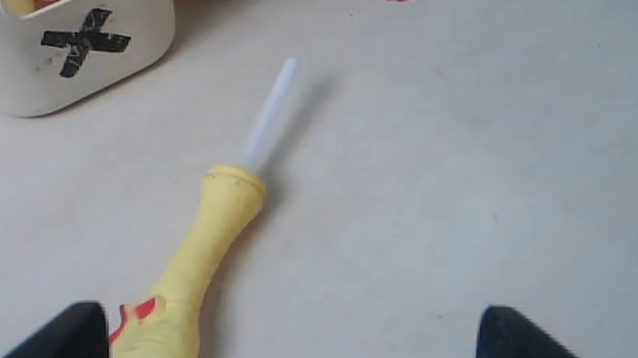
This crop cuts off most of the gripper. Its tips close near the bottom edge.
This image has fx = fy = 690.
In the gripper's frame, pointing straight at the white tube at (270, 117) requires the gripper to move down.
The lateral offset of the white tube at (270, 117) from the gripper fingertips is 1.4 centimeters to the left.
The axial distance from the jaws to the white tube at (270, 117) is 37.7 centimeters.
